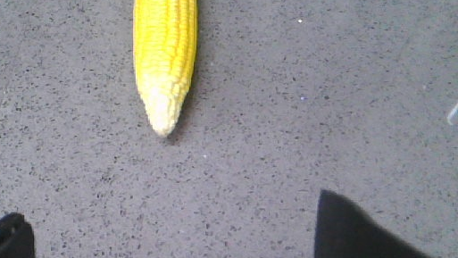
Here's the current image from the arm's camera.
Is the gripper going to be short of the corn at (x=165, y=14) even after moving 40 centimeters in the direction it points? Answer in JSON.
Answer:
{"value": false}
